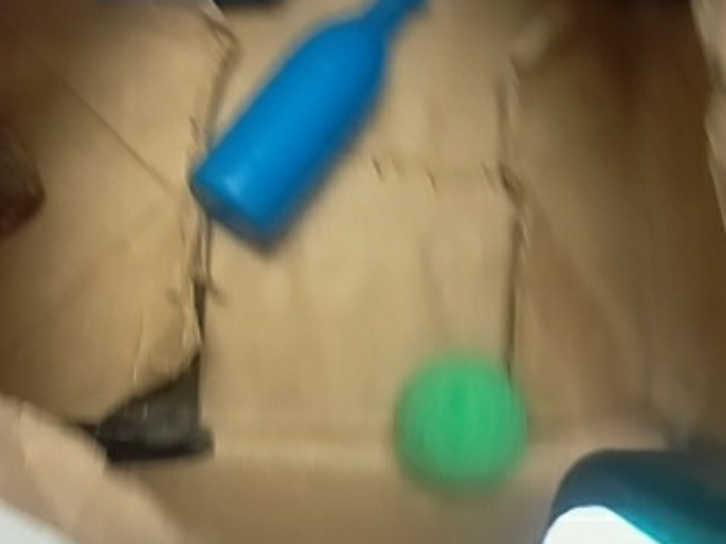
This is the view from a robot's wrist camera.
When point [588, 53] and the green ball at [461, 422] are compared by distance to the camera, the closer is the green ball at [461, 422].
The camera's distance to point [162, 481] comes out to 24.0 cm.
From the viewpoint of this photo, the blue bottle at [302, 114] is 24.2 cm away.
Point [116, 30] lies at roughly 26.3 cm from the camera.
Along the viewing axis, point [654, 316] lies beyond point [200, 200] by 3.7 cm.
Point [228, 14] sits 26.9 cm from the camera.
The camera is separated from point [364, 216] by 26.9 cm.
